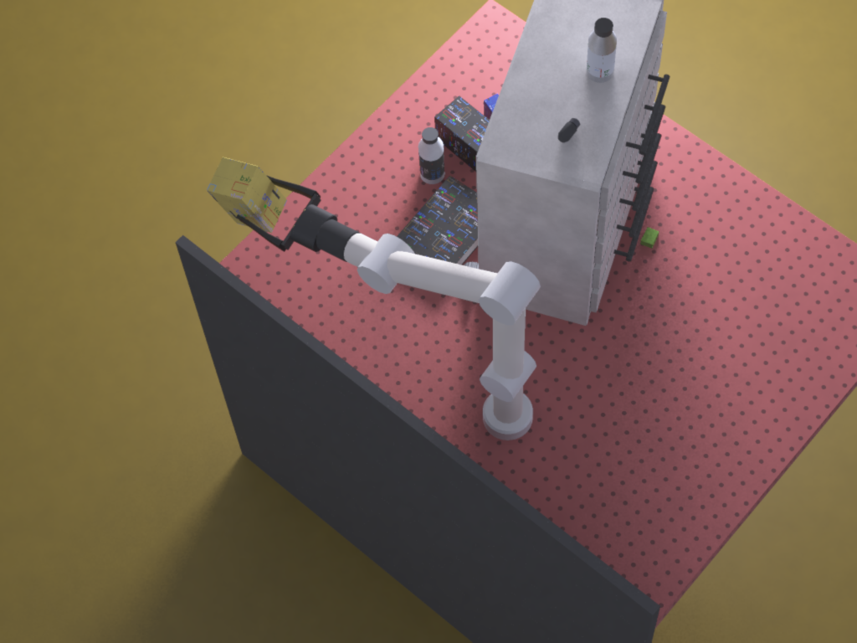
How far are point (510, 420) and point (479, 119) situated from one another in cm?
61.3

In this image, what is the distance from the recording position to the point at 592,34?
9.754ft

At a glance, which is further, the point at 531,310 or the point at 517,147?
the point at 531,310

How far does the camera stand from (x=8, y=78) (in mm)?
4643

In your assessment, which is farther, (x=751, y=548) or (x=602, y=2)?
(x=751, y=548)

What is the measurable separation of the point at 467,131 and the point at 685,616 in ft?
3.89

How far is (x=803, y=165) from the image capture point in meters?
4.45

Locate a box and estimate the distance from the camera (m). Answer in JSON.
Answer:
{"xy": [461, 130], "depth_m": 3.489}

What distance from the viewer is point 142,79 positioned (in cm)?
462.7

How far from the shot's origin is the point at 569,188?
2.98 metres

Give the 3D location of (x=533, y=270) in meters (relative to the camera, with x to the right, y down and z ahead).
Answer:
(0.185, -0.089, 3.258)

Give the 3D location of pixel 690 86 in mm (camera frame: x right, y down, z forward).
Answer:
(645, -579, 4560)

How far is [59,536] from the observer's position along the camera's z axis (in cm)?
407.6

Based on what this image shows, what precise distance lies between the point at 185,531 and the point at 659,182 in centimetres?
133.7

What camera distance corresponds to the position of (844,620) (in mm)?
3927

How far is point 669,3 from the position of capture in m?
4.68

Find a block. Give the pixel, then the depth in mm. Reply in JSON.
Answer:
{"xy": [649, 237], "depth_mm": 3440}

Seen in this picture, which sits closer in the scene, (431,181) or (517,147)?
(517,147)

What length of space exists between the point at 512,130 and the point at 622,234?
51.8 centimetres
